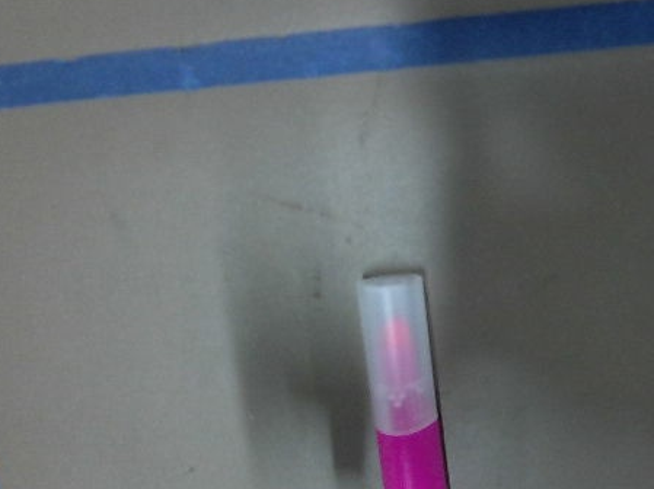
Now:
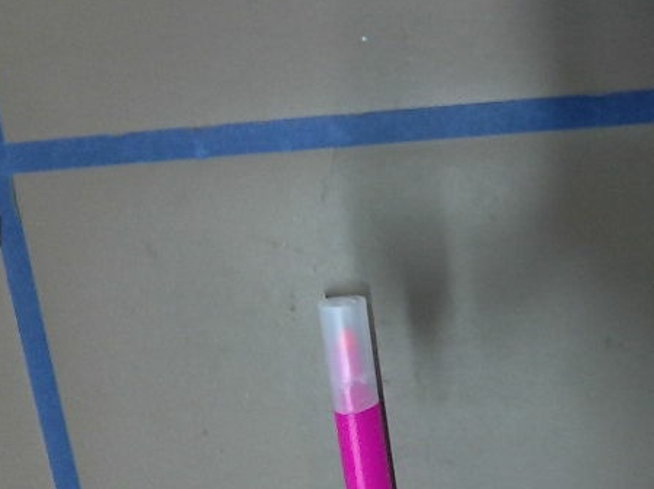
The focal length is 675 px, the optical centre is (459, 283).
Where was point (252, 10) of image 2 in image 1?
out of view
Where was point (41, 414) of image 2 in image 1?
out of view
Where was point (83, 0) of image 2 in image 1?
out of view
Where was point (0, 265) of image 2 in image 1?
out of view
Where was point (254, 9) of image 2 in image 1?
out of view
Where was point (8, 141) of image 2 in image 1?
out of view
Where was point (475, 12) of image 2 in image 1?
out of view
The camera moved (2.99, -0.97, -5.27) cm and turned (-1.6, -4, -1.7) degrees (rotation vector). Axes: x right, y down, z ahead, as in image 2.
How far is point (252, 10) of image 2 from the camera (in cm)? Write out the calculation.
In image 1: out of view, so can't triangulate
Depth by eye: about 18.5 cm
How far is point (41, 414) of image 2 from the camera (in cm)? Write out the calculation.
In image 1: out of view, so can't triangulate
Depth by eye: about 21.9 cm
